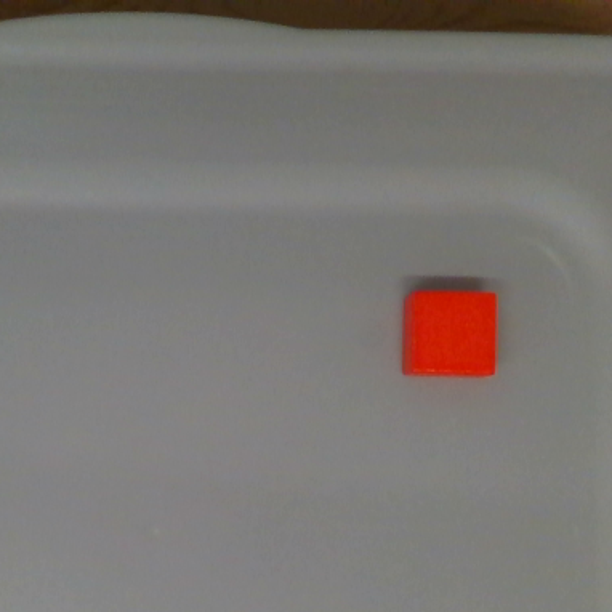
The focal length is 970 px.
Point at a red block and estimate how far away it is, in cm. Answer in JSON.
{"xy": [449, 324], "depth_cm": 52.1}
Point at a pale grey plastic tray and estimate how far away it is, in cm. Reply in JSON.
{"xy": [56, 433], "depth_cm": 53.1}
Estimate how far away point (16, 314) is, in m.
0.534
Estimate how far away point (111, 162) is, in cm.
53.2
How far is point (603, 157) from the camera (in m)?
0.524
